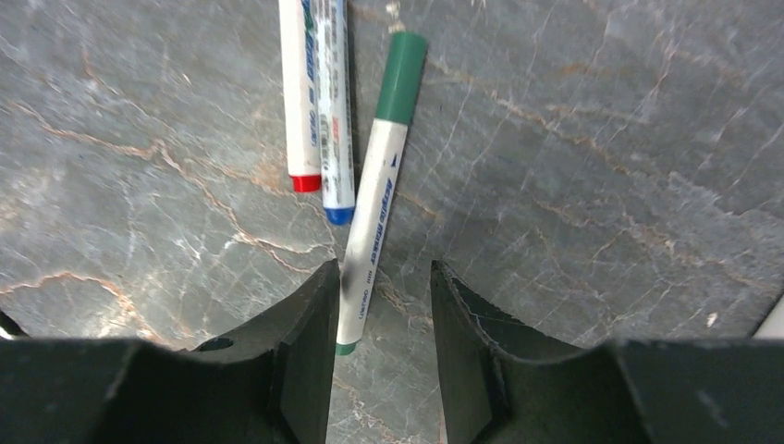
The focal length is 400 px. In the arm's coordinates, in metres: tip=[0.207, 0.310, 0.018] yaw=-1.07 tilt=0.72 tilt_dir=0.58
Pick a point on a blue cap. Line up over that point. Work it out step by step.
Blue cap: at (338, 215)
Where the gripper would land: (387, 261)
Error right in the picture ≈ -0.018 m
Error up in the picture ≈ 0.020 m
Picture right, in the arm's axes = (cos(yaw), sin(yaw)) = (cos(-1.07), sin(-1.07)) = (0.480, -0.877)
Picture up, in the arm's axes = (-sin(yaw), cos(yaw)) = (0.877, 0.480)
Move = error right × picture right + error up × picture up = -0.018 × (0.480, -0.877) + 0.020 × (0.877, 0.480) = (0.009, 0.025) m
Target = tip + move = (0.207, 0.310) + (0.009, 0.025) = (0.216, 0.335) m
Length of the move = √(0.009² + 0.025²) = 0.027 m
Lined up before moving (within 0.02 m)? 0.027 ≥ 0.02, so no
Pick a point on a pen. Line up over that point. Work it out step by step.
Pen: at (401, 80)
Where the gripper would land: (387, 261)
Error right in the picture ≈ 0.005 m
Error up in the picture ≈ 0.067 m
Picture right, in the arm's axes = (cos(yaw), sin(yaw)) = (cos(-1.07), sin(-1.07)) = (0.480, -0.877)
Picture up, in the arm's axes = (-sin(yaw), cos(yaw)) = (0.877, 0.480)
Move = error right × picture right + error up × picture up = 0.005 × (0.480, -0.877) + 0.067 × (0.877, 0.480) = (0.061, 0.028) m
Target = tip + move = (0.207, 0.310) + (0.061, 0.028) = (0.268, 0.338) m
Length of the move = √(0.061² + 0.028²) = 0.067 m
Lined up before moving (within 0.02 m)? 0.067 ≥ 0.02, so no
